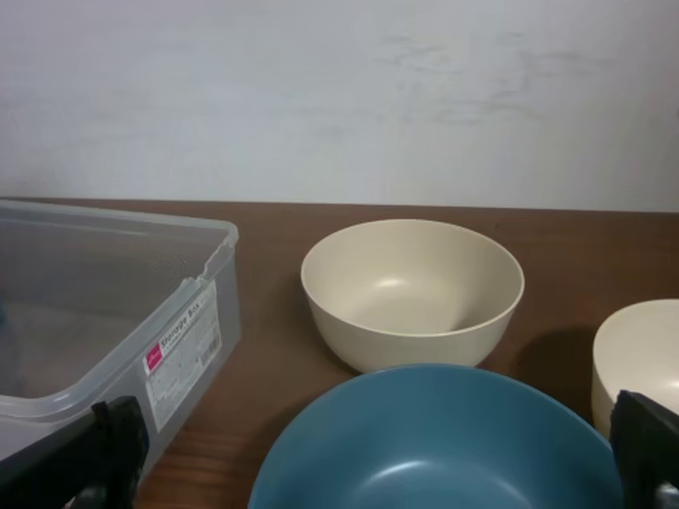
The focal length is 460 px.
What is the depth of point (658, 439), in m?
0.079
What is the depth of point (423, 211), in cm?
62.3
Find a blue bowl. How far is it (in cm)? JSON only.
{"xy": [429, 436], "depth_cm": 26.4}
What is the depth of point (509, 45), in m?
0.534
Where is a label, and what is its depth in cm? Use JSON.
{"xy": [177, 359], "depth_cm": 26.8}
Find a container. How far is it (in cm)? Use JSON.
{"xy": [113, 280], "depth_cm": 37.9}
